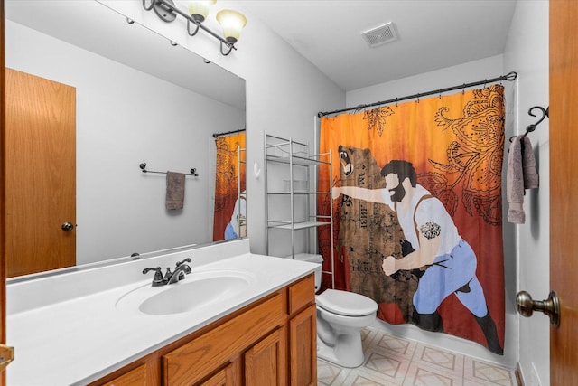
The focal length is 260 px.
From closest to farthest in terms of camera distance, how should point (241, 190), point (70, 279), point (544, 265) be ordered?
point (70, 279) < point (544, 265) < point (241, 190)

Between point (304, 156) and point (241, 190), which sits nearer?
point (241, 190)

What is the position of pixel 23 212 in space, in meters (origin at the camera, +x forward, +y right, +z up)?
(0.90, -0.91, -0.07)

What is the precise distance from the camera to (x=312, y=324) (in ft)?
4.65

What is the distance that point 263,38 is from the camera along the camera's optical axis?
1.97 metres

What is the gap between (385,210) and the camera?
223 cm

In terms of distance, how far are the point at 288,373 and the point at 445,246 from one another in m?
1.50

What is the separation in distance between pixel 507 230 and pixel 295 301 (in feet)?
6.00

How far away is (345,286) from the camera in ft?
7.89

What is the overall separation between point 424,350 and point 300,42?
266 cm

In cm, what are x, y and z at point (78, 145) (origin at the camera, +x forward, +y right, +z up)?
(104, -83, 19)

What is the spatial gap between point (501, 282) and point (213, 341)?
1.99 m

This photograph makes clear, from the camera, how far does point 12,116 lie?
2.86 feet

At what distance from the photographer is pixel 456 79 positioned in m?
2.57

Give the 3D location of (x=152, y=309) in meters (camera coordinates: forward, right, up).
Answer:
(1.04, -0.54, -0.46)

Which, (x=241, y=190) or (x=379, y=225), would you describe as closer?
(x=241, y=190)

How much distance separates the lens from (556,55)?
574mm

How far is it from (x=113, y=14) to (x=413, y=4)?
5.88ft

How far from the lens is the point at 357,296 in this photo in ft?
6.48

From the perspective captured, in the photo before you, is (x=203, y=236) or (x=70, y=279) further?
(x=203, y=236)

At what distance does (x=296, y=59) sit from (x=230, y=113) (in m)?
1.04

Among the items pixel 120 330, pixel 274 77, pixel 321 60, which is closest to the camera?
pixel 120 330

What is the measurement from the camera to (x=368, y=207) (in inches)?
91.0
